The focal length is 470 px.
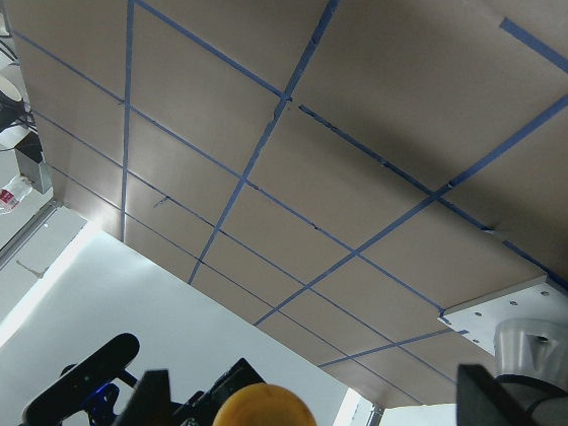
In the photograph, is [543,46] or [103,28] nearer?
[543,46]

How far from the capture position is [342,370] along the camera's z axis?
1.40m

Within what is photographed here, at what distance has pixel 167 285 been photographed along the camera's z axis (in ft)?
6.89

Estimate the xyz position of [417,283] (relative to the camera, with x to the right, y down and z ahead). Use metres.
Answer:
(0.233, 0.123, 0.823)

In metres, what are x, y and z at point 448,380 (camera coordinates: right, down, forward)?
(0.381, 0.388, 1.093)

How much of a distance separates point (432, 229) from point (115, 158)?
67.6 cm

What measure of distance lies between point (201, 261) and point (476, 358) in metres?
0.69

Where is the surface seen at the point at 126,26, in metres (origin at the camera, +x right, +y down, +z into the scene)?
(-0.222, -0.262, 0.652)

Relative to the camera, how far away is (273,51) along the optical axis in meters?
0.56

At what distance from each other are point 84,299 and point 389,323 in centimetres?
158.6

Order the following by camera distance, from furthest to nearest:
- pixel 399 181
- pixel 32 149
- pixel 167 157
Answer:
pixel 32 149, pixel 167 157, pixel 399 181

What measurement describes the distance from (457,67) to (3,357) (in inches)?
87.42

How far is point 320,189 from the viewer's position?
29.06 inches

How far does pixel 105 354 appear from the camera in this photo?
0.34 m

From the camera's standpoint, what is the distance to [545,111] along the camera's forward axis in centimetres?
46.1

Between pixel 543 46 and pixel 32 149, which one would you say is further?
pixel 32 149

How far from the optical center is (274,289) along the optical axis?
1160 millimetres

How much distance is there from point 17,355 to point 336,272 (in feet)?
5.72

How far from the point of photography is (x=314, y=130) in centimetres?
63.9

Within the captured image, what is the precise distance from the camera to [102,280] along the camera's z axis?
6.971 feet

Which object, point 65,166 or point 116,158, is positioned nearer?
point 116,158

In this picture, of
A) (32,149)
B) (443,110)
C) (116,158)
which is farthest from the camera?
(32,149)

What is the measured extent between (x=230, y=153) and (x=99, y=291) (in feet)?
5.24
